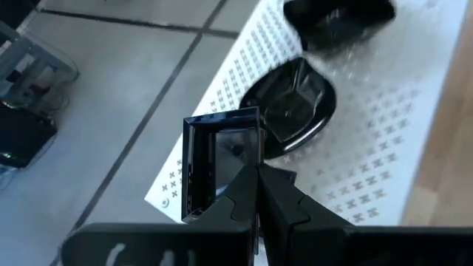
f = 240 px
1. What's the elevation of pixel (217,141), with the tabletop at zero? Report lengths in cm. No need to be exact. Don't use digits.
Ten centimetres
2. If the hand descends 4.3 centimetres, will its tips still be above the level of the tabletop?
Yes
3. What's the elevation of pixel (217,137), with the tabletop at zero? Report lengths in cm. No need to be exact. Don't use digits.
Ten centimetres
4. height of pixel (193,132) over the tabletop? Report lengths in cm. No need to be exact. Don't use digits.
Eleven centimetres
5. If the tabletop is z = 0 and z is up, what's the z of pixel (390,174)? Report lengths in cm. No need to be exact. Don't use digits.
Zero centimetres
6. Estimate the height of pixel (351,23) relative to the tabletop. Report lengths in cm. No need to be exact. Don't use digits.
Three centimetres
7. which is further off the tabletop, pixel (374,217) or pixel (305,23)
Pixel (305,23)
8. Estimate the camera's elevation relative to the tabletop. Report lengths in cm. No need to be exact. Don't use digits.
Twenty-one centimetres
